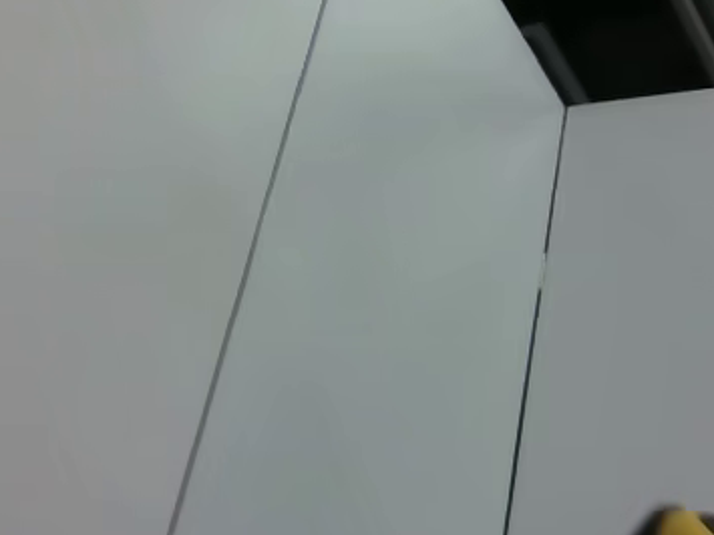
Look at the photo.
Relative to the spot at 111,145, the spot at 542,485 is further back by 424mm.
The distance from the camera to the spot at 562,304 is 1164mm.
A string stretched from the spot at 562,304 to the spot at 686,226 would measure 137mm.
From the spot at 111,145 to the spot at 612,214 it is 698mm.
The camera's distance to the spot at 636,306 comes out to 1134mm.
